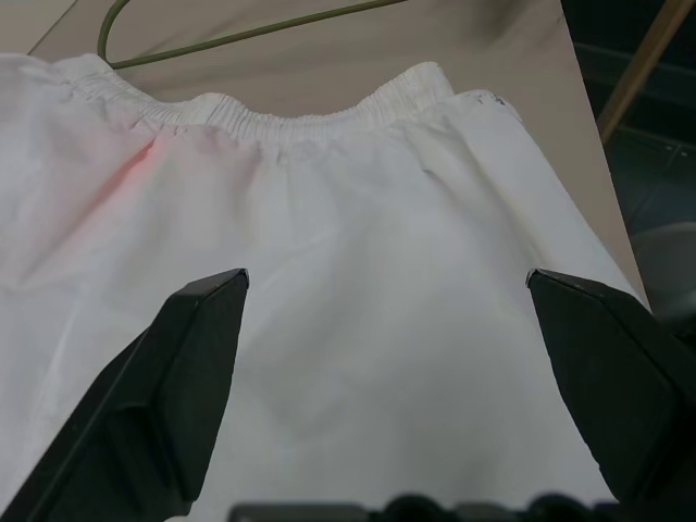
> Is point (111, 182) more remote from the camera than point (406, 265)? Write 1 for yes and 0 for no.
1
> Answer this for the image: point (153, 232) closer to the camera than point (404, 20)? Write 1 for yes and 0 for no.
1
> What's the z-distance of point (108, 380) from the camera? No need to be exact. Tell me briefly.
About 6cm.
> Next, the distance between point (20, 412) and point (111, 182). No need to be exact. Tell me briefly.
Roughly 12cm in a straight line.
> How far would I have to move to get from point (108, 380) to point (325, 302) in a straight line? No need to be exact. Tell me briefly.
Roughly 13cm.
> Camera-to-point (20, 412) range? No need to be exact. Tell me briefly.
Depth: 17cm.
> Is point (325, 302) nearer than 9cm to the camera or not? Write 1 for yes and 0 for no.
0
